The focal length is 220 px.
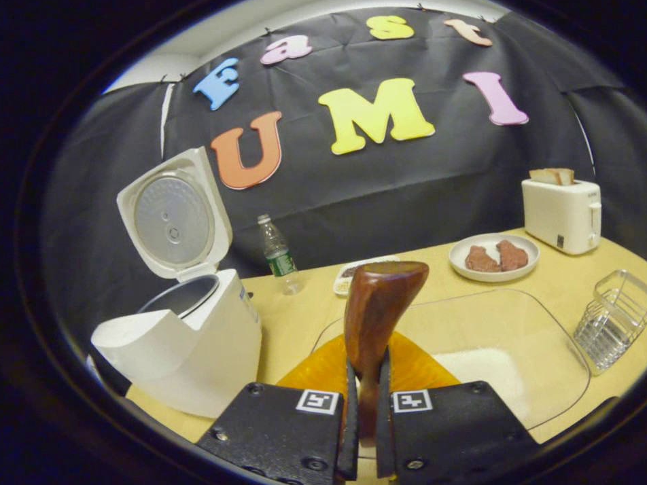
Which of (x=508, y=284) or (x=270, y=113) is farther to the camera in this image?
(x=270, y=113)

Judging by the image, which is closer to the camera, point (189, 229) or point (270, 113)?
point (189, 229)

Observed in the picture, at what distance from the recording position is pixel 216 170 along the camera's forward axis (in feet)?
2.451

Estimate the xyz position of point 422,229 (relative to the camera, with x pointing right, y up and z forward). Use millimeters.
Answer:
(319, 50, 653)

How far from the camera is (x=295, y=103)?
634 millimetres

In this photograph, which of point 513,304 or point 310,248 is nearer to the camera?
point 513,304

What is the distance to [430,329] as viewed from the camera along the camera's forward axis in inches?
10.50

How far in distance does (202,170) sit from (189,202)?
0.225 feet

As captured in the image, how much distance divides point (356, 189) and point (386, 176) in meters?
0.107

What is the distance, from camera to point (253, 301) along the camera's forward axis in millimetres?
568

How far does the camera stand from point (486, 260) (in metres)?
0.365

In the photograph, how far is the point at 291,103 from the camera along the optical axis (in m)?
0.635

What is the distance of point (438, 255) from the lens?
50.2 centimetres

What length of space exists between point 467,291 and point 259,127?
2.775 ft

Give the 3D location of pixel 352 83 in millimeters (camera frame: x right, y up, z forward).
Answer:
(63, 647, 577)

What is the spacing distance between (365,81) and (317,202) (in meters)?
0.541

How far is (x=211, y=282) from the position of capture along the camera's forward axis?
30.0cm
